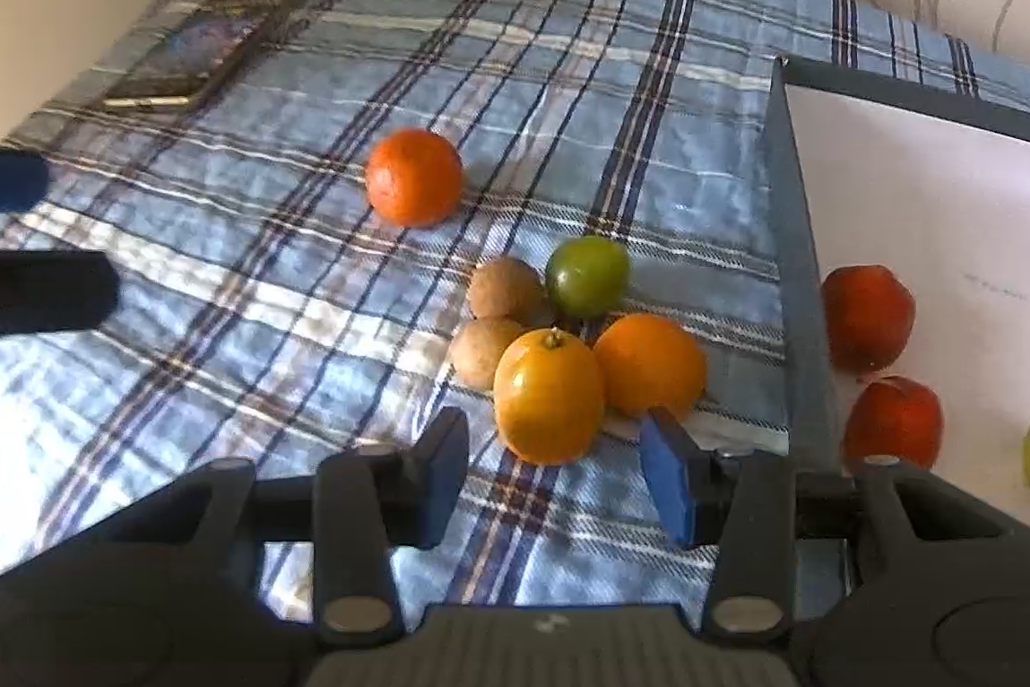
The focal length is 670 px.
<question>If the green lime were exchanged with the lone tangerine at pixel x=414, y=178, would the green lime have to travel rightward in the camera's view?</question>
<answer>no</answer>
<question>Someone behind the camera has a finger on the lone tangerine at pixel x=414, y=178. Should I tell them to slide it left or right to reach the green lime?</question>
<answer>right</answer>
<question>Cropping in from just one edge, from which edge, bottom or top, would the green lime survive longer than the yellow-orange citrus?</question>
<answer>bottom</answer>
